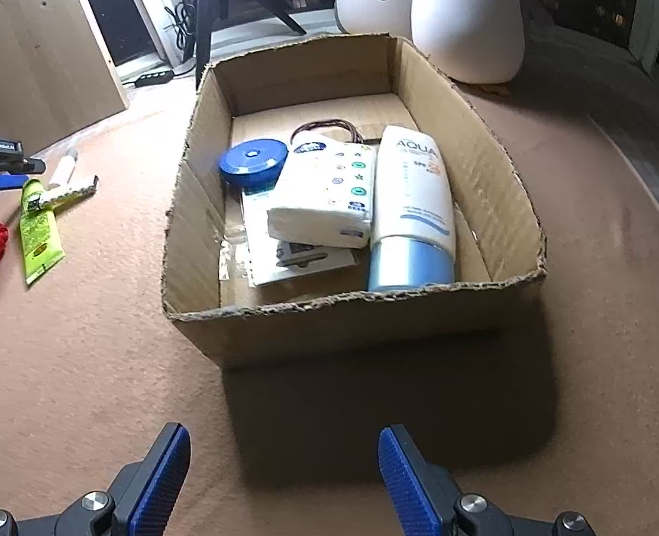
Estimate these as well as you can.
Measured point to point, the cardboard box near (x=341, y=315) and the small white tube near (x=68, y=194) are 31 cm apart.
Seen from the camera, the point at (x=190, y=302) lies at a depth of 16 cm.
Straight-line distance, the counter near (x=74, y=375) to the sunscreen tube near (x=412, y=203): 23 cm.
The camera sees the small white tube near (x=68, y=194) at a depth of 29 cm.
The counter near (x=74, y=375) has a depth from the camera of 19 cm.
